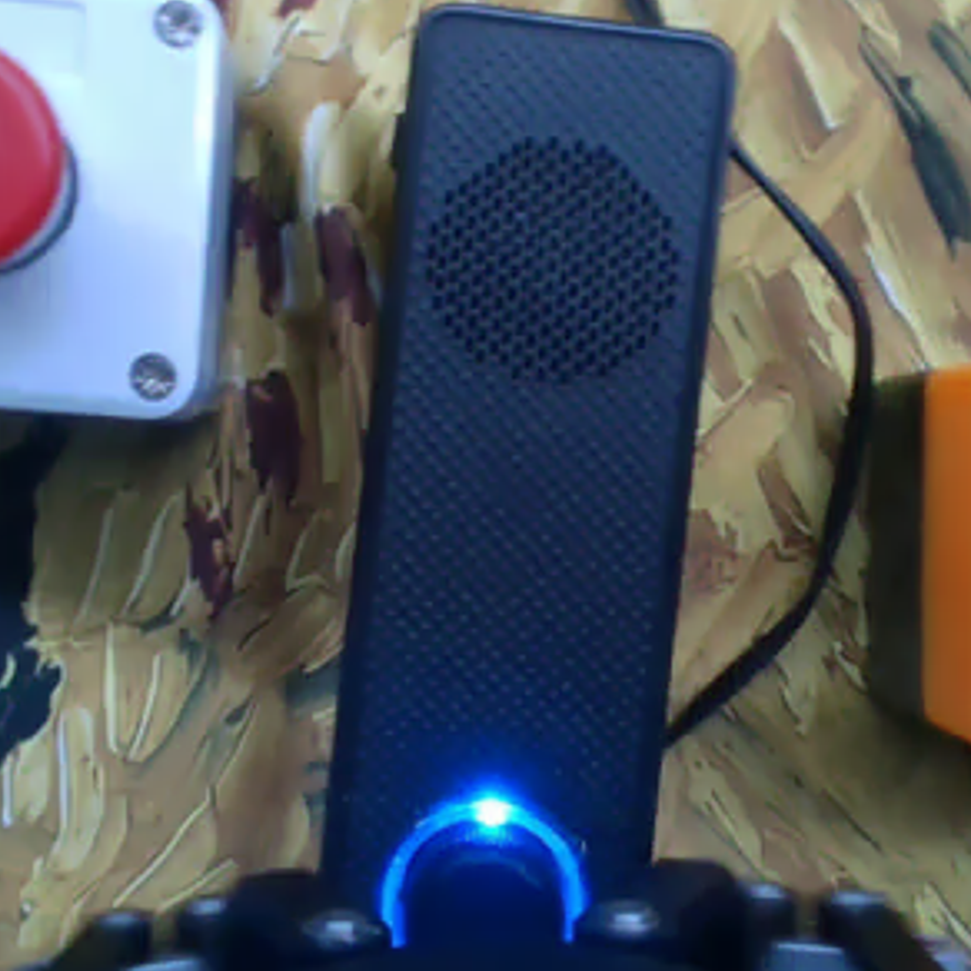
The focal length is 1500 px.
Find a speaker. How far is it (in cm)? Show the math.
Location: (560, 134)
Opposite edges: (484, 850), (575, 20)
Span in the image = √((575 − 484)² + (850 − 20)²) = 835 px
True span ≈ 14.7 cm
Distance from the camera = focal length × true span ÷ span in the image = 1500 × 14.7 ÷ 835 = 26.4 cm
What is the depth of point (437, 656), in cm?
26.8
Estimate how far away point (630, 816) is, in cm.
27.0
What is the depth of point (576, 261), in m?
0.269
